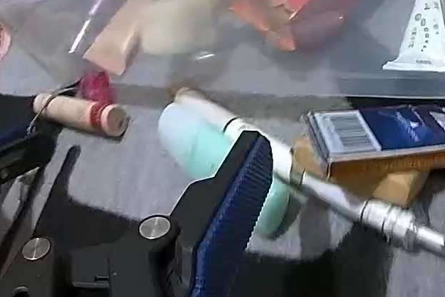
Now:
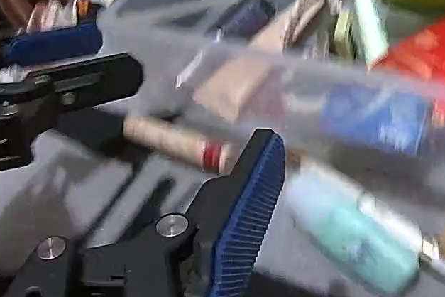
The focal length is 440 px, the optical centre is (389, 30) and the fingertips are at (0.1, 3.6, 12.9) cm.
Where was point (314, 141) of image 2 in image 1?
[188, 70]
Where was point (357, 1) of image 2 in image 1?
out of view
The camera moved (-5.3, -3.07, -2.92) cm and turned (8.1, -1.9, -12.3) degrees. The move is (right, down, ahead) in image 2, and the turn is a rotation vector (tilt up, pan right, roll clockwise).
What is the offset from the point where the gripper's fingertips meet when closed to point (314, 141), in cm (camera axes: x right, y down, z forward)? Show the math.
In image 1: (188, 70)
Lens distortion: too large to triangulate
Estimated depth: about 20.7 cm
Right of the camera: about -3.6 cm
Down from the camera: about 5.4 cm
From the fingertips = (right, down, depth) - fingertips = (-3.6, 5.4, 20.7) - (0.1, 3.6, 12.9) = (-3.7, 1.8, 7.8) cm
Between the fingers? no
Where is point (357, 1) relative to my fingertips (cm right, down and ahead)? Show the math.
In image 1: out of view, so can't triangulate
Estimated depth: about 30.0 cm
Right of the camera = (x - centre x) * depth / focal length = (357 - 389) * 30.0 / 440 = -2.2 cm
Down from the camera = (y - centre y) * depth / focal length = (1 - 30) * 30.0 / 440 = -2.0 cm
From the fingertips = (right, down, depth) - fingertips = (-2.2, -2.0, 30.0) - (0.1, 3.6, 12.9) = (-2.3, -5.6, 17.1) cm
Between the fingers? no
